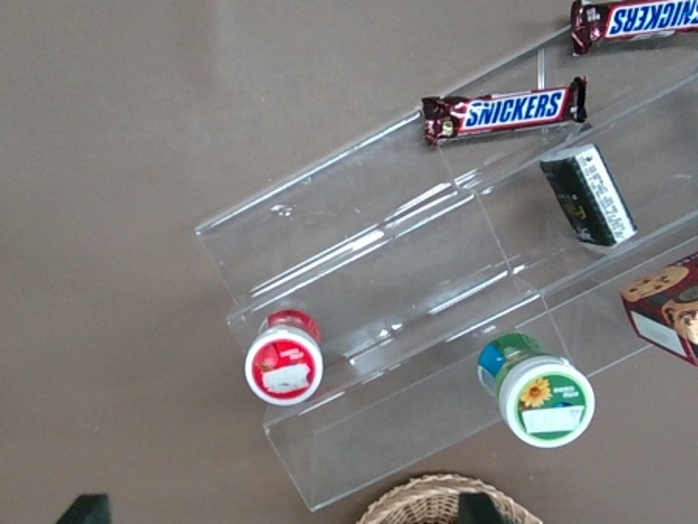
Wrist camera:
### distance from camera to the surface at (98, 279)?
About 57.7 cm

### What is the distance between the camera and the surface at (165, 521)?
About 61.0 cm

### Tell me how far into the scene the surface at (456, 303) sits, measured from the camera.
About 58.9 cm

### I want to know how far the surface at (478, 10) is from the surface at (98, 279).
About 42.4 cm

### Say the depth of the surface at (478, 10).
About 56.1 cm

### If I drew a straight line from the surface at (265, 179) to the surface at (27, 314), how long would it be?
About 26.1 cm

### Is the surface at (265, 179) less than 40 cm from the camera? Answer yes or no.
No

